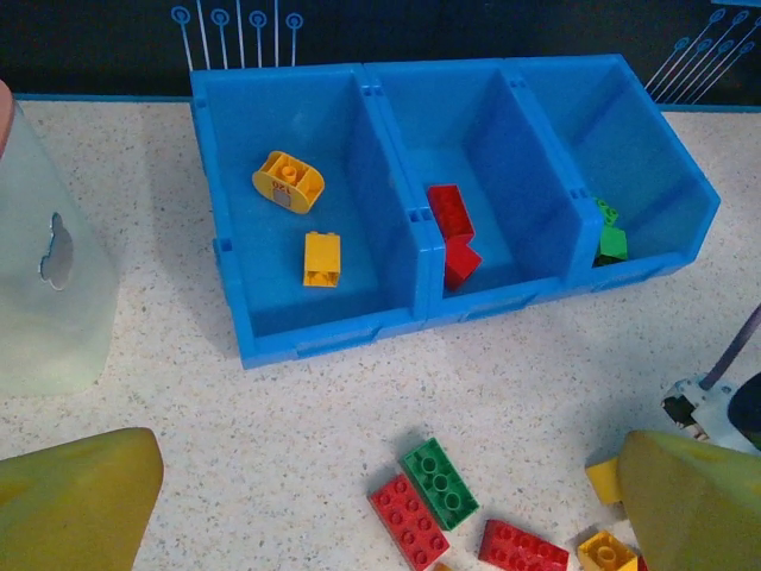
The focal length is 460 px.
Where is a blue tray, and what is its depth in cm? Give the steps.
Position in the image: (538, 137)
Endpoints: (437, 62), (483, 316)
Apparent size = √((483 - 437)² + (316 - 62)²) = 258 px
Physical size ≈ 24.9 cm
Depth = focal length · physical size / apparent size = 460 · 24.9 / 258 = 44.4 cm
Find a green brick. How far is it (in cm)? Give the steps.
Position in the image: (426, 464)
Endpoints: (416, 449), (462, 520)
Apparent size = √((462 - 416)² + (520 - 449)²) = 85 px
Physical size ≈ 6.3 cm
Depth = focal length · physical size / apparent size = 460 · 6.3 / 85 = 34.1 cm
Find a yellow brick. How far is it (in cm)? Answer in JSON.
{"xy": [603, 475], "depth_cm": 40.3}
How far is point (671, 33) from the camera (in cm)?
58.4
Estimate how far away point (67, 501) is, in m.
0.068
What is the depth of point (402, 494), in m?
0.359
